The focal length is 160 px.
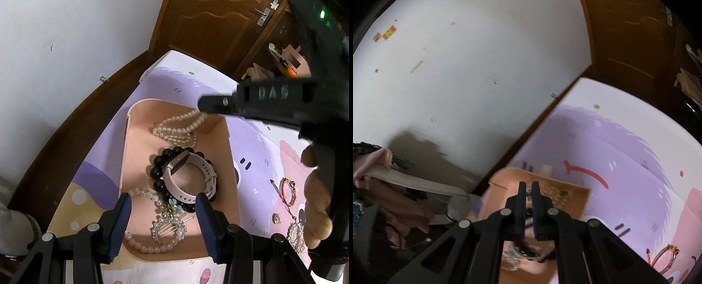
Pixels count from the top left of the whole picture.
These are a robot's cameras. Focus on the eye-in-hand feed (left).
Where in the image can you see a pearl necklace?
(177, 131)

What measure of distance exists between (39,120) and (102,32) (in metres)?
0.565

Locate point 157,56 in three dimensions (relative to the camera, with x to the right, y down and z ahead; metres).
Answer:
(-0.165, -0.898, 1.534)

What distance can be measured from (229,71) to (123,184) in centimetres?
156.2

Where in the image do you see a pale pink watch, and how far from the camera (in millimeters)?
[188, 178], 204 millimeters

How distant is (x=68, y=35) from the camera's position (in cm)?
46.5

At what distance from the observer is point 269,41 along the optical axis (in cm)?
98.6

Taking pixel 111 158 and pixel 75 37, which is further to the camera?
pixel 75 37

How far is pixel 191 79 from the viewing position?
333 mm

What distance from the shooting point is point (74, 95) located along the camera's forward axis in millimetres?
770

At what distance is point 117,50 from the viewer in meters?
0.942

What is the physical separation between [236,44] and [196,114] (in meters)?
1.369

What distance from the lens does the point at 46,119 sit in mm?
611

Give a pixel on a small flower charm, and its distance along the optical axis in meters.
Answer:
(173, 205), 0.161 meters

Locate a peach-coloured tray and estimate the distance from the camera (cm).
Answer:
(136, 146), 20.4 cm

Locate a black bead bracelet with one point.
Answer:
(158, 167)

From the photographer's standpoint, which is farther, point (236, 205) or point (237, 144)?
point (237, 144)

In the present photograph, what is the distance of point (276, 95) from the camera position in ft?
0.249

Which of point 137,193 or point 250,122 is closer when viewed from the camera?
point 137,193

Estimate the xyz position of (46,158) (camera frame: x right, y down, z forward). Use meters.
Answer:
(-0.717, 0.075, 0.699)

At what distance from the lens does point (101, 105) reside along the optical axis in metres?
1.004

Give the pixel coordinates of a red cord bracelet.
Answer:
(288, 191)

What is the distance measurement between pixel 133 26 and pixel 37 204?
1.277m
